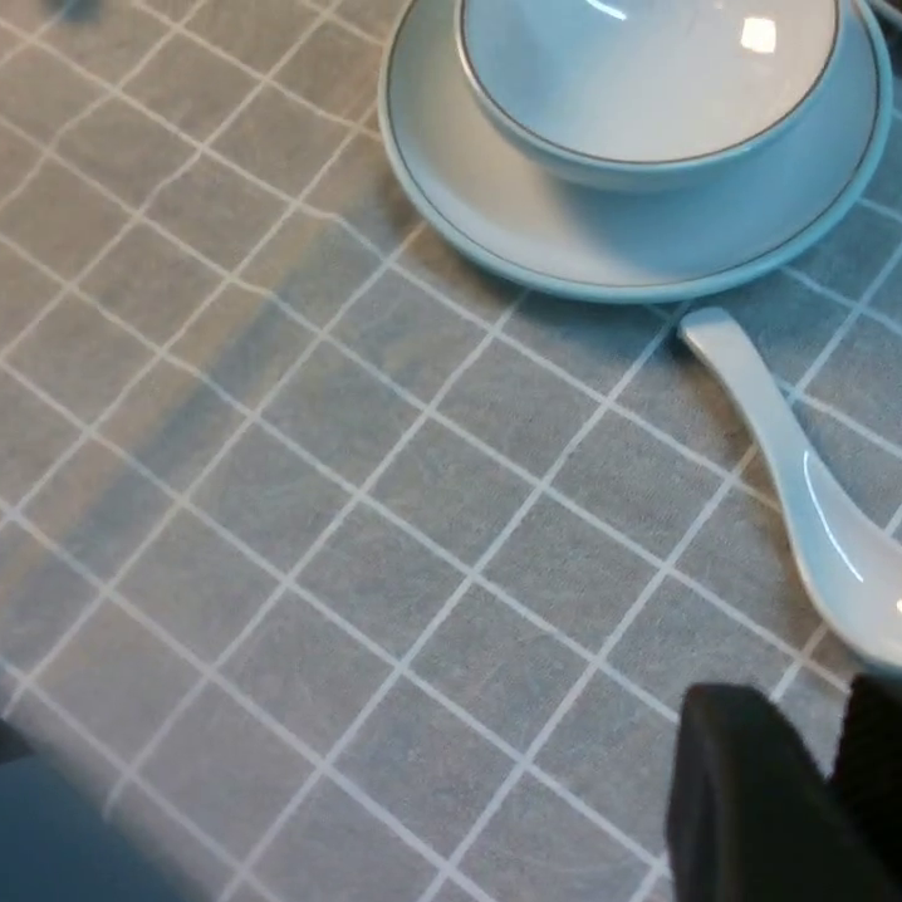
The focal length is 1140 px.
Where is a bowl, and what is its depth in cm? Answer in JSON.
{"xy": [637, 91], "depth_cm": 38.7}
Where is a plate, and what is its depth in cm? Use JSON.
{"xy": [592, 245], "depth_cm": 40.5}
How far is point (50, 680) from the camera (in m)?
0.38
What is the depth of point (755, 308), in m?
0.40
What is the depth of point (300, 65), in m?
0.46
